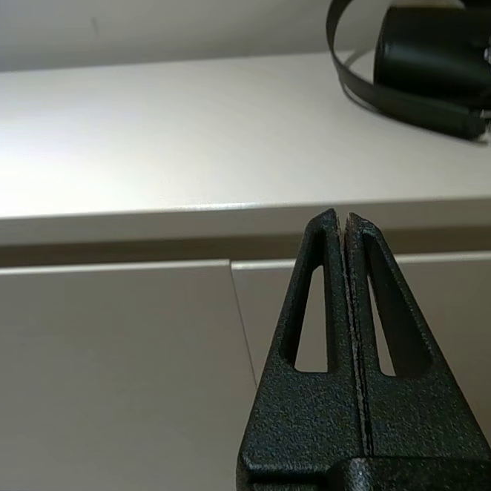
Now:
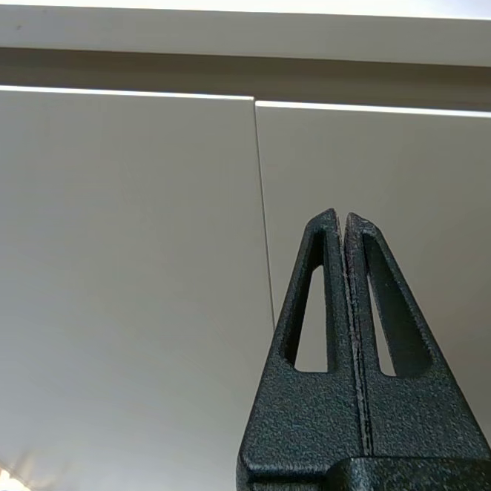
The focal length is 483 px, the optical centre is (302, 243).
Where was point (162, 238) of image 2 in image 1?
[163, 370]
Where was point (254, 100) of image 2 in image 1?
[230, 264]
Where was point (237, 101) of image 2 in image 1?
[214, 267]
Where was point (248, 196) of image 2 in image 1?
[234, 333]
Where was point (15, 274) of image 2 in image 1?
[32, 410]
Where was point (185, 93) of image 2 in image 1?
[175, 264]
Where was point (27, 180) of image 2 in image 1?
[43, 337]
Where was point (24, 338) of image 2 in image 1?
[39, 462]
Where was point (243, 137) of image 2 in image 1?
[226, 292]
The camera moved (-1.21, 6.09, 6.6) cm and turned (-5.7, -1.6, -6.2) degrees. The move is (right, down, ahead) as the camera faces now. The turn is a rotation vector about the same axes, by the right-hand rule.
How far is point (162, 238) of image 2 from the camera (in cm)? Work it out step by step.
Match in image 1: (163, 370)
Lens distortion: small
Without the rotation = (163, 370) rotated by (5.7, 1.6, 6.2) degrees = (170, 305)
Parallax in y = 305 − 238 = 67 px
Pixels from centre = 305 − 243 = 62 px
Depth = (focal length × move down − pixels from centre × move ahead) / parallax = (483 × 6.09 − 62 × 6.6) / 67 = (2941.47 − 409.2) / 67 = 2532.27 / 67 = 37.8 cm
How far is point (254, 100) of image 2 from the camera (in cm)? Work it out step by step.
Match in image 1: (230, 264)
Lens distortion: small
Without the rotation = (230, 264) rotated by (5.7, 1.6, 6.2) degrees = (244, 209)
Parallax in y = 209 − 100 = 109 px
Pixels from centre = 209 − 243 = -34 px
Depth = (focal length × move down − pixels from centre × move ahead) / parallax = (483 × 6.09 − (-34) × 6.6) / 109 = (2941.47 − (-224.4)) / 109 = 3165.87 / 109 = 29.0 cm
